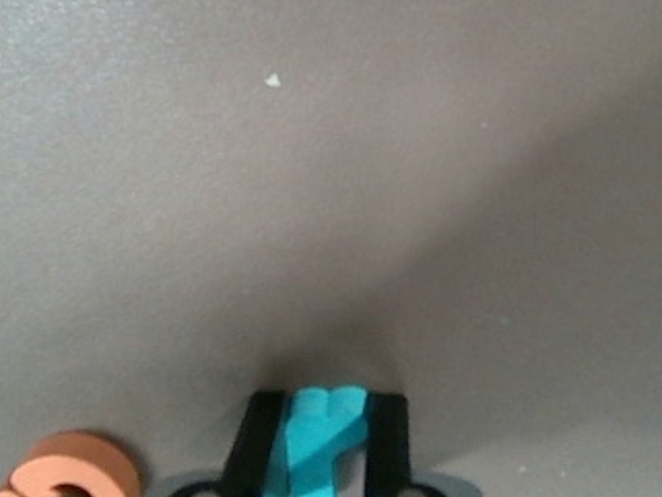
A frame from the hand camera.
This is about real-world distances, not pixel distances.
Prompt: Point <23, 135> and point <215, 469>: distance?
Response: 7.6cm.

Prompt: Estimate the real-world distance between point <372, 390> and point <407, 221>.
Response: 3.6cm.

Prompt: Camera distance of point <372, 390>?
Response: 16.1cm.

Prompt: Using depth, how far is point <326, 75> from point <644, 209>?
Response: 6.3cm.

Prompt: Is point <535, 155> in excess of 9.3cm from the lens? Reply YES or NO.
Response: YES.

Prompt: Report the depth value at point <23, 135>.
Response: 14.4cm.

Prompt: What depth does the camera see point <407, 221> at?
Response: 14.6cm.

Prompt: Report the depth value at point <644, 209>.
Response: 14.2cm.

